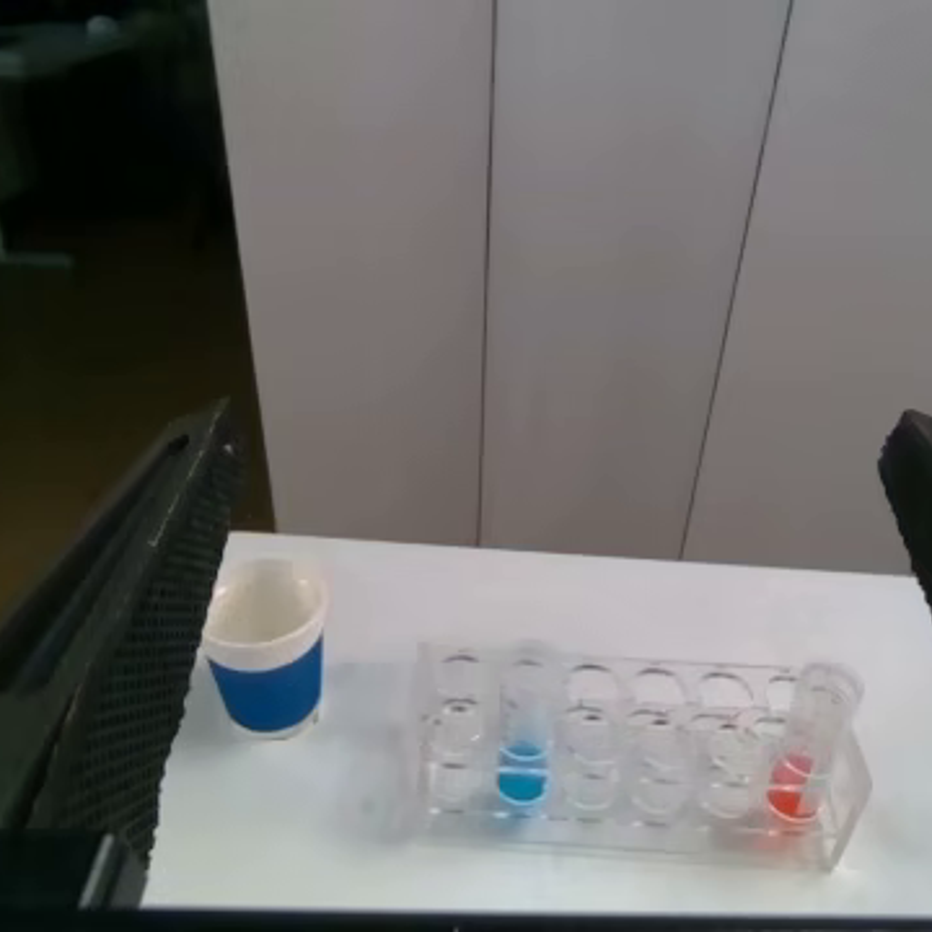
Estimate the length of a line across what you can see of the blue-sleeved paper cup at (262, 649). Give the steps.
True span ~ 10.6 cm
Edge pixels: (255, 736), (270, 561)
Apparent span = sqrt((270 - 255)**2 + (736 - 561)**2) = 176 px
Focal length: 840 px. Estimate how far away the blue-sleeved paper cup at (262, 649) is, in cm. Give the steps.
Distance from the camera = focal length * true span / apparent span = 840 * 10.6 / 176 = 50.6 cm
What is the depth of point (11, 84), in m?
3.108
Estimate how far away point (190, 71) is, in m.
3.104
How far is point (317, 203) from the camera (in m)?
1.142
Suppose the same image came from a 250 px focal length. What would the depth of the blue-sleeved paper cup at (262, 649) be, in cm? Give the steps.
Distance from the camera = focal length * true span / apparent span = 250 * 10.6 / 176 = 15.1 cm
